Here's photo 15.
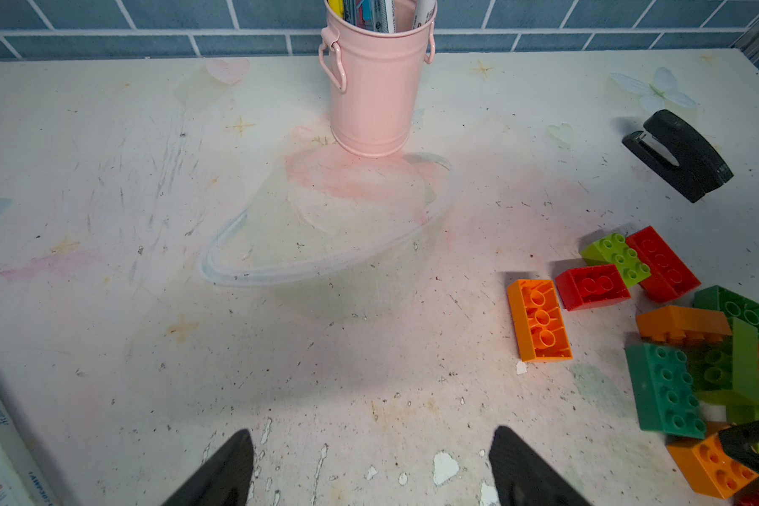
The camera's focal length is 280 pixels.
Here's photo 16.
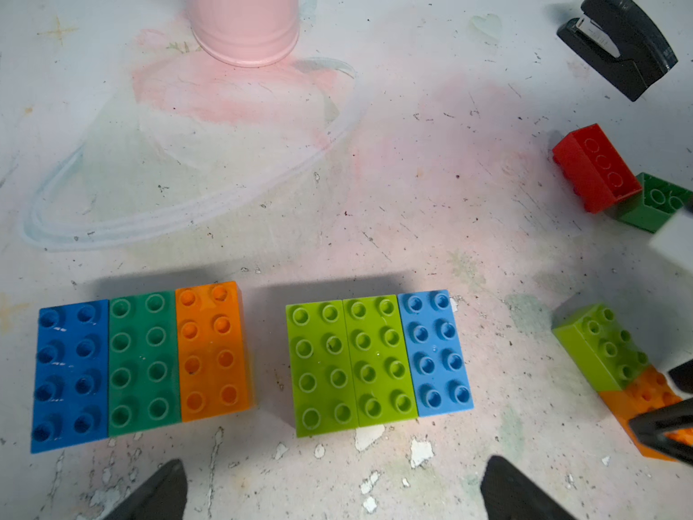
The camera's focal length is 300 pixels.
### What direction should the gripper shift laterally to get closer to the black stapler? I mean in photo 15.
right

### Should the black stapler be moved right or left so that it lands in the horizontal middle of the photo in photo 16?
left

